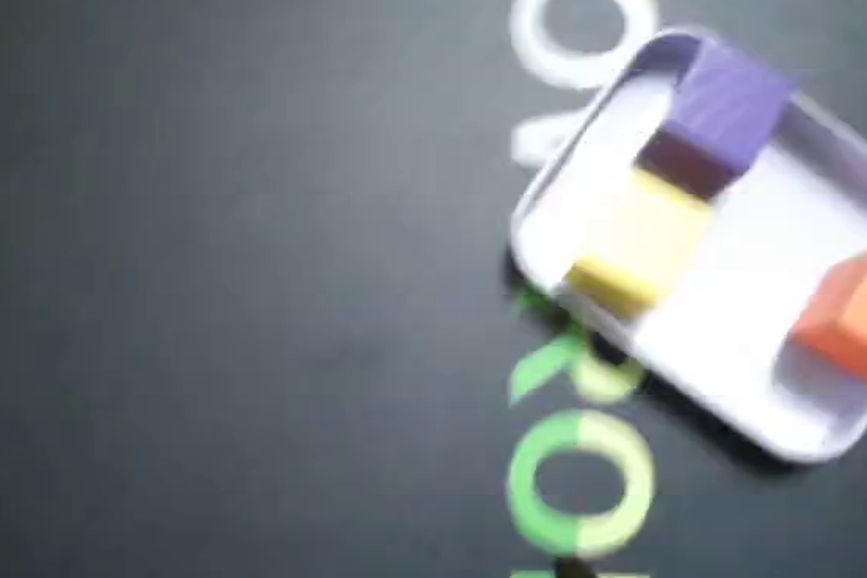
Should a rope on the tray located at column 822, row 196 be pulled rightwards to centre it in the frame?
no
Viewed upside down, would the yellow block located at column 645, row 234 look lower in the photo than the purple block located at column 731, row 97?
no
